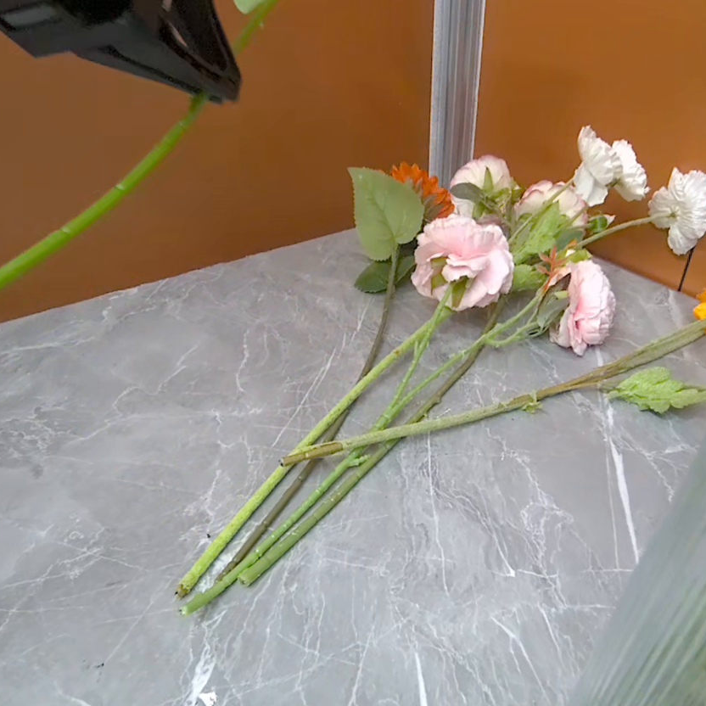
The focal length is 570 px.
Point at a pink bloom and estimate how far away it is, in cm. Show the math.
Position in the image: (461, 251)
Edge pixels: (415, 256), (513, 271)
Span in the image = sqrt((513 - 415)^2 + (271 - 256)^2) = 99 px
Real span: about 7.7 cm
Distance = focal length * real span / span in the image = 570 * 7.7 / 99 = 44.3 cm
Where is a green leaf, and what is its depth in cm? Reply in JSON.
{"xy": [388, 202], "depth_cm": 55.5}
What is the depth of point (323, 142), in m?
0.653
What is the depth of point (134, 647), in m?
0.262
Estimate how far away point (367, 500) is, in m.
0.334
